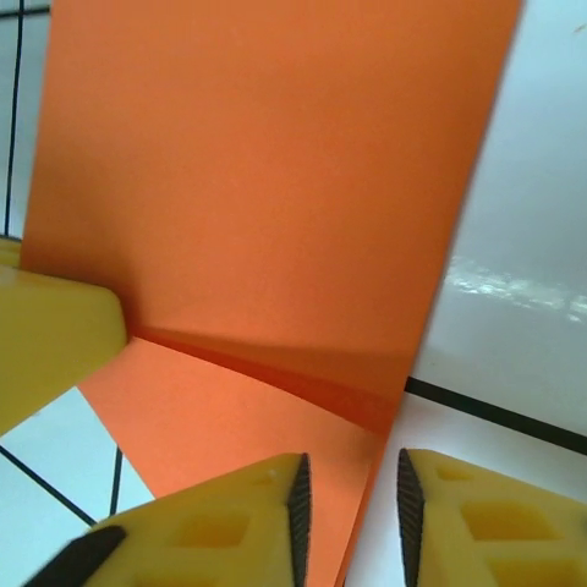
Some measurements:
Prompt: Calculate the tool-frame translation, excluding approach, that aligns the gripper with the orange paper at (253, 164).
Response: left 2.6 cm, up 4.8 cm

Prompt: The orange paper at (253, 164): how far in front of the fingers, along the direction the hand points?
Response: 6.0 cm

